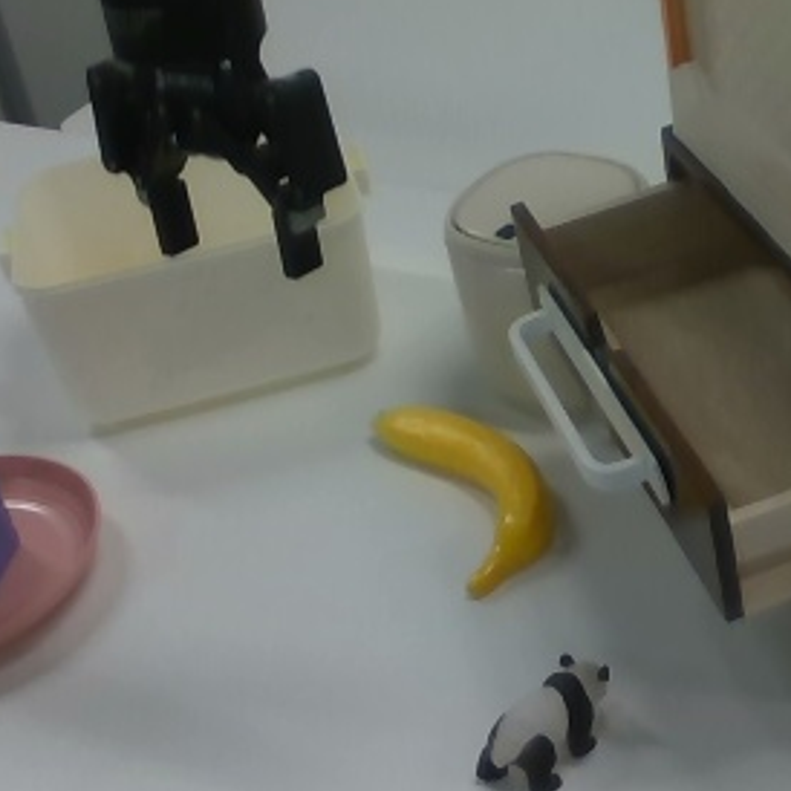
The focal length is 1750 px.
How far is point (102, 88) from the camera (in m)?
0.895
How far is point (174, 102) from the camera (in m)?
0.865
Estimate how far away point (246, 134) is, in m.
0.858
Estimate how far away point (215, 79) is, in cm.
84.2
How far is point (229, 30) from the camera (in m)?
0.829
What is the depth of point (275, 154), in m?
0.856
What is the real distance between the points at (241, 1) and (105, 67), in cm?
10.3
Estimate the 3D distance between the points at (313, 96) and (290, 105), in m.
0.015
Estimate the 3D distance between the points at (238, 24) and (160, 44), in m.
0.038
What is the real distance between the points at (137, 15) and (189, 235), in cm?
15.0
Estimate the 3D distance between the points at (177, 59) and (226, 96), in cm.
3.1
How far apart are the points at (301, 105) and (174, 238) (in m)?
0.139
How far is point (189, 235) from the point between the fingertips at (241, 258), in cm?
4.4
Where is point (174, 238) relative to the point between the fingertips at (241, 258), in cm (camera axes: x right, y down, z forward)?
-3.9, -1.1, 1.9
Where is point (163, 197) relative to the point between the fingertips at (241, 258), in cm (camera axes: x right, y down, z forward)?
-4.2, -3.2, 0.8
